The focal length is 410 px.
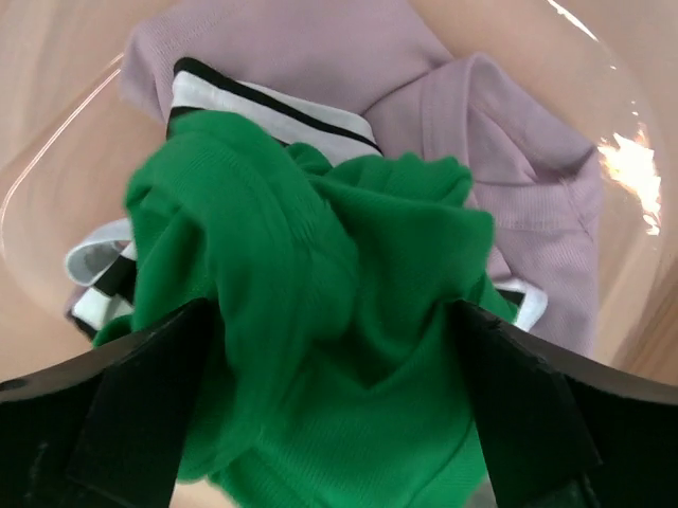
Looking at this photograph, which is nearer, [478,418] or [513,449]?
[513,449]

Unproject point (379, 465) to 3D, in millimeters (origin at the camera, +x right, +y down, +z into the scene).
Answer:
(12, 63, 125)

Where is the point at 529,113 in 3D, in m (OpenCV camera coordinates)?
(0.104, -0.080, 0.226)

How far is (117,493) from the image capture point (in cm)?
8.5

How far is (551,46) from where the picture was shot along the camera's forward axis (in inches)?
8.53

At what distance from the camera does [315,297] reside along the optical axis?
0.114 m

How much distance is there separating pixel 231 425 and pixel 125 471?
3.3 cm

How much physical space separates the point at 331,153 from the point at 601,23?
0.147 meters

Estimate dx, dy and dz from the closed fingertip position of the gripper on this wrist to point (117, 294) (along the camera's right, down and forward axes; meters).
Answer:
(-0.100, -0.002, 0.039)

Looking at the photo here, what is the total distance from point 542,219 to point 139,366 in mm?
210

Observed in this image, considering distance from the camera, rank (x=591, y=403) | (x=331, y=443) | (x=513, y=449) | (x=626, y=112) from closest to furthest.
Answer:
(x=591, y=403) < (x=513, y=449) < (x=331, y=443) < (x=626, y=112)

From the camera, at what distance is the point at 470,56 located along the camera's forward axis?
0.735 feet

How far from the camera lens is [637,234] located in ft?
0.877

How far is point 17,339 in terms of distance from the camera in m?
0.293

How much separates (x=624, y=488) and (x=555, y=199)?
7.39 inches

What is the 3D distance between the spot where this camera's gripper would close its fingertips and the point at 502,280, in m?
0.114

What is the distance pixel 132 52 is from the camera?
226 mm

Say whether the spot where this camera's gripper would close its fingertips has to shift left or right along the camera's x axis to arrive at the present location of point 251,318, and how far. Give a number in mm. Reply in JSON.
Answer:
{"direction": "left", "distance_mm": 22}

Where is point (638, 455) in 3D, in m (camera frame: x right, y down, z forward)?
(0.044, 0.029, 0.060)

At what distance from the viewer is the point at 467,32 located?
0.739ft

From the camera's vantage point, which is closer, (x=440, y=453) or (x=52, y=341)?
(x=440, y=453)

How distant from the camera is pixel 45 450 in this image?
2.50 inches

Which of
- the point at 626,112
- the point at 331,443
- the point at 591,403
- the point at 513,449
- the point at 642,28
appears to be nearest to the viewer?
the point at 591,403

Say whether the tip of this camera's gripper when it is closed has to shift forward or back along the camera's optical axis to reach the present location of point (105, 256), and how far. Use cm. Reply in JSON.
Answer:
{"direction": "forward", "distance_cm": 4.8}
